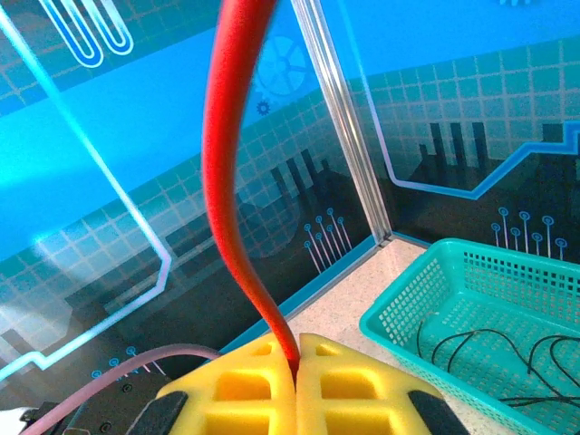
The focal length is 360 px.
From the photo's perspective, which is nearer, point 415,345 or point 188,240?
point 415,345

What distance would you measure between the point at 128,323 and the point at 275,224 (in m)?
0.368

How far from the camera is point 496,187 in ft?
2.034

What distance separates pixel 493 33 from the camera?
0.490 m

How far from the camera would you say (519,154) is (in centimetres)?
55.3

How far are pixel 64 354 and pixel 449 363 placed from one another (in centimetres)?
68.1

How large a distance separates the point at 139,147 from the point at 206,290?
324mm

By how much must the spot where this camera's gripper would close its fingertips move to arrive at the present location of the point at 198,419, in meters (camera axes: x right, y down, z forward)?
(-0.016, -0.002, -0.036)

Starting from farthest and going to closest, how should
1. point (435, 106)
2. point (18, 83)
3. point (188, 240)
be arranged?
point (188, 240)
point (435, 106)
point (18, 83)

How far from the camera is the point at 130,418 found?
227 millimetres

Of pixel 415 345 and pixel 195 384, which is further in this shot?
pixel 415 345

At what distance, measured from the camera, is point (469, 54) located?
53.3 cm

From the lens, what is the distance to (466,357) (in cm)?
55.8

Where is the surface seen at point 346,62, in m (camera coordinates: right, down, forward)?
(0.117, -0.336, 0.750)

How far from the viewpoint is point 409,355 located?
484 millimetres

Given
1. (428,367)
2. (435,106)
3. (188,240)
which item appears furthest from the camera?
(188,240)

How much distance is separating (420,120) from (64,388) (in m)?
0.851

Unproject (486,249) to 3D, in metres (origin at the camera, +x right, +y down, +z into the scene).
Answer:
(0.331, 0.048, 0.598)

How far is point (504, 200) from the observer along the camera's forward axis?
0.621 meters

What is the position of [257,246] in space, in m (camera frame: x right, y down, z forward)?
(-0.076, 0.056, 0.805)

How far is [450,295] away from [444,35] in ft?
1.475

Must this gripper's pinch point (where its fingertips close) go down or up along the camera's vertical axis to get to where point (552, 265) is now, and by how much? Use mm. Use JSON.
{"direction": "down", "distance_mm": 32}

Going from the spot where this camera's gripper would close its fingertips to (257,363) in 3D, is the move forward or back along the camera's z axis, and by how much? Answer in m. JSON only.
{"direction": "back", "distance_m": 0.019}

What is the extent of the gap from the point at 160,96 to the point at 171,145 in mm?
88

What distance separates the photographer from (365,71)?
2.358 ft

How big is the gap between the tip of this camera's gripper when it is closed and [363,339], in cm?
62.5

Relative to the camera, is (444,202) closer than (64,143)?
No
